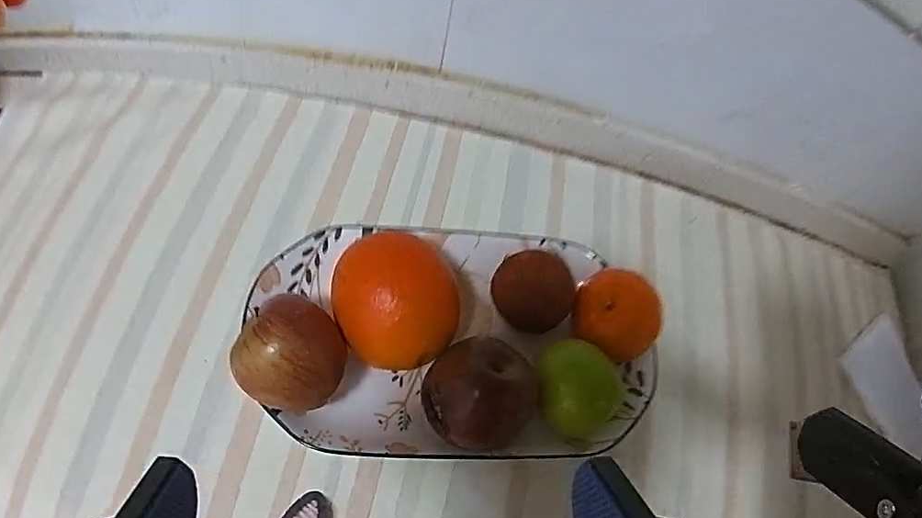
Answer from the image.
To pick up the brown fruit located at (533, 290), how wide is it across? 54 mm
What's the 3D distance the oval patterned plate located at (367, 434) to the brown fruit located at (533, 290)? 136 mm
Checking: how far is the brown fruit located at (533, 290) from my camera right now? 346 mm
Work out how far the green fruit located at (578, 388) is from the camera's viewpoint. 314 mm
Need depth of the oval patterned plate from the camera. 337 mm
